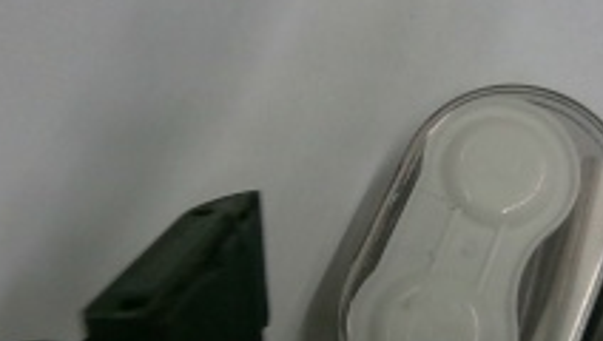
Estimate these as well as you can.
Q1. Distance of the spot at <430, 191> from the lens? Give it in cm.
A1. 10.1 centimeters

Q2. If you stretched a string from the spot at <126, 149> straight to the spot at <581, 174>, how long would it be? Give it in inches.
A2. 3.5 inches

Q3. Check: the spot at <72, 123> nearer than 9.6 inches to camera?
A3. yep

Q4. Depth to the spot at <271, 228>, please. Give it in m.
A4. 0.122 meters

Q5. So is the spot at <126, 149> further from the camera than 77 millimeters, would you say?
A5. yep

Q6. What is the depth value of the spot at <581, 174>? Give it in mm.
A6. 98 millimeters

